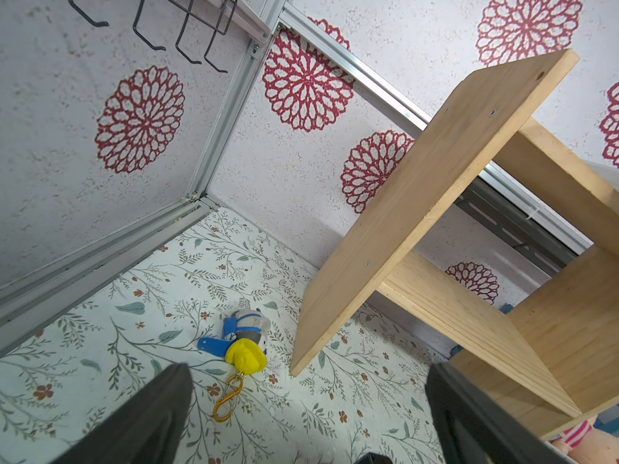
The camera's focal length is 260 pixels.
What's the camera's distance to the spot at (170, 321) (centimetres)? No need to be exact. About 37cm from the camera.
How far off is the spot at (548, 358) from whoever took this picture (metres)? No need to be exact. 0.46m, roughly.
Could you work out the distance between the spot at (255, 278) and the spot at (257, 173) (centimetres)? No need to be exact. Just about 29cm.
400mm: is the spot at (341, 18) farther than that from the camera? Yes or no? Yes.
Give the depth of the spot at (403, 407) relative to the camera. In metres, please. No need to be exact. The spot at (403, 407) sits about 0.48m away.
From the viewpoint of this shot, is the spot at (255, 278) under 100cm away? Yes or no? Yes.
